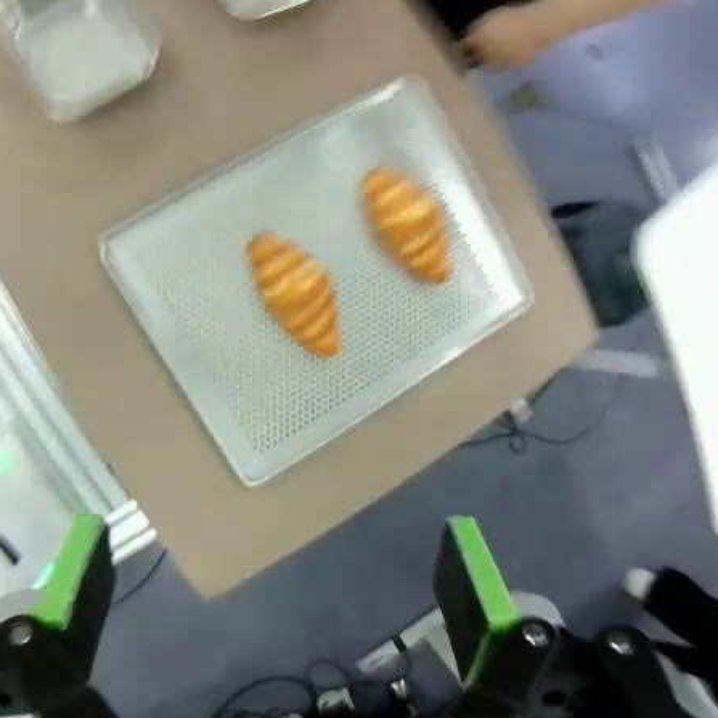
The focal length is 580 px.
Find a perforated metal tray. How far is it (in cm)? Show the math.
Position in the image: (269, 402)
Opposite edges: (251, 153), (399, 394)
Size in the image = sqrt((399 - 251)^2 + (394 - 153)^2) = 283 px
Physical size ≈ 31.1 cm
Distance = focal length * physical size / size in the image = 580 * 31.1 / 283 = 63.7 cm
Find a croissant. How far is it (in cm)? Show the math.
Position in the image: (294, 283)
Opposite edges: (249, 244), (339, 333)
Size in the image = sqrt((339 - 249)^2 + (333 - 244)^2) = 127 px
Physical size ≈ 13.0 cm
Distance = focal length * physical size / size in the image = 580 * 13.0 / 127 = 59.4 cm
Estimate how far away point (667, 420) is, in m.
1.799
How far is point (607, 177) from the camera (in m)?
1.693
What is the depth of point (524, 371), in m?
0.675
